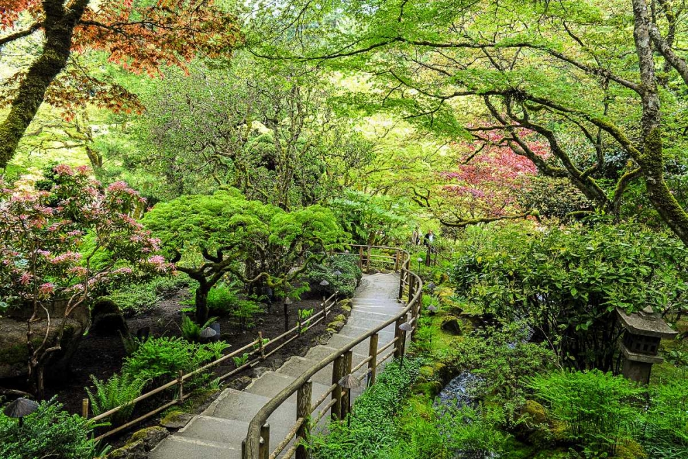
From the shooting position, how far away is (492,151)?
13922mm

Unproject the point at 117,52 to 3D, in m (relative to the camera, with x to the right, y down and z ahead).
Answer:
(-3.11, -2.43, 4.95)

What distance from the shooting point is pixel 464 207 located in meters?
15.5

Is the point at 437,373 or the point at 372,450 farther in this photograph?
the point at 437,373

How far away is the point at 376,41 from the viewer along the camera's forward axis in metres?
5.70

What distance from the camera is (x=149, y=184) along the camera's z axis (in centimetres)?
1369

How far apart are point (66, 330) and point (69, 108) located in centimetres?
363

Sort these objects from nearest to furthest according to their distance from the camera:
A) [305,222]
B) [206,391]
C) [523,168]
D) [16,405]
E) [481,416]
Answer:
[16,405] → [481,416] → [206,391] → [305,222] → [523,168]

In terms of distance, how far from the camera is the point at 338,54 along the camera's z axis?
594cm

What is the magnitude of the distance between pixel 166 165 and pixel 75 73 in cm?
682

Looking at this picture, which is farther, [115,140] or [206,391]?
[115,140]

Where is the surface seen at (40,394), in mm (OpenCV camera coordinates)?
(-4011, 2185, 4758)

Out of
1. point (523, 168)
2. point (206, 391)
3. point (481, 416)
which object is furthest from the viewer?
point (523, 168)

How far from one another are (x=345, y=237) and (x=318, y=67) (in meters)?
4.84

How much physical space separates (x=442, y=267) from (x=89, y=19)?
539 inches

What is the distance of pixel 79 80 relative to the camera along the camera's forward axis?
4.74 m

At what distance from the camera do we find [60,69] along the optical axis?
3.98 m

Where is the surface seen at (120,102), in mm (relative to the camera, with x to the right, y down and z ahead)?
(-3161, -1802, 5090)

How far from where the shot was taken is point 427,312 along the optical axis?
398 inches

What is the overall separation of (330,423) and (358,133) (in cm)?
992

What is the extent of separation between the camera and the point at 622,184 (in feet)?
24.6

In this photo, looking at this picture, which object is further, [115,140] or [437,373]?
[115,140]

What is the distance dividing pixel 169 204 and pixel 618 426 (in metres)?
7.98
